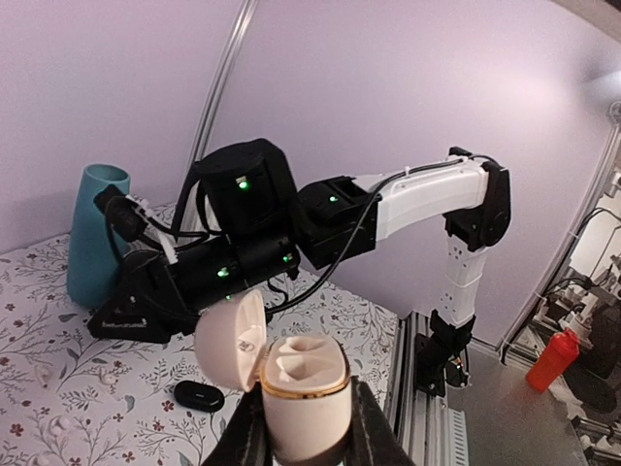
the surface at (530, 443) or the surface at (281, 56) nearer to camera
the surface at (530, 443)
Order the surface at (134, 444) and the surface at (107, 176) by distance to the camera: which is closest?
the surface at (134, 444)
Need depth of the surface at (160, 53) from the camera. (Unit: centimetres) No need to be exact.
62 cm
